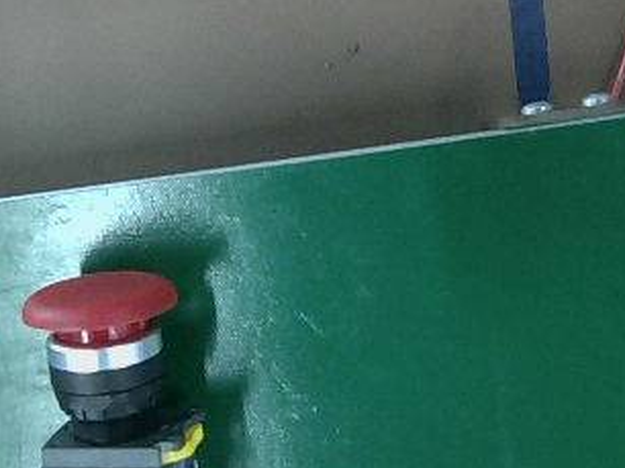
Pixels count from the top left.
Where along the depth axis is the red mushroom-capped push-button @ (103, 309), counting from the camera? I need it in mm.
243 millimeters
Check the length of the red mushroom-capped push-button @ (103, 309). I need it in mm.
38 millimeters
